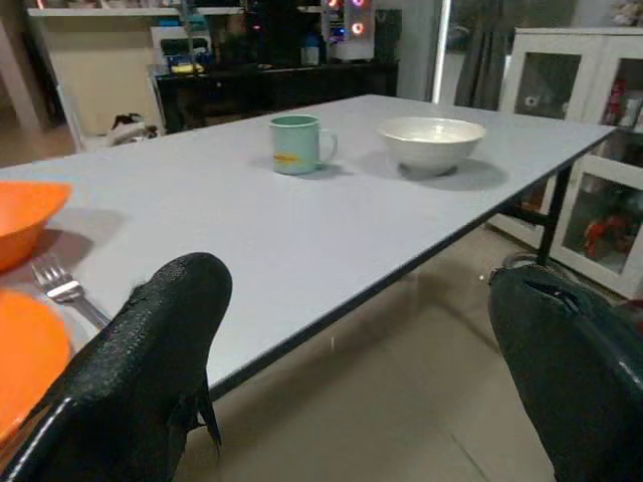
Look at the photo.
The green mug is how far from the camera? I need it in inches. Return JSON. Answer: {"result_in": 24.0}
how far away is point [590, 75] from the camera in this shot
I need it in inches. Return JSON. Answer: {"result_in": 50.0}
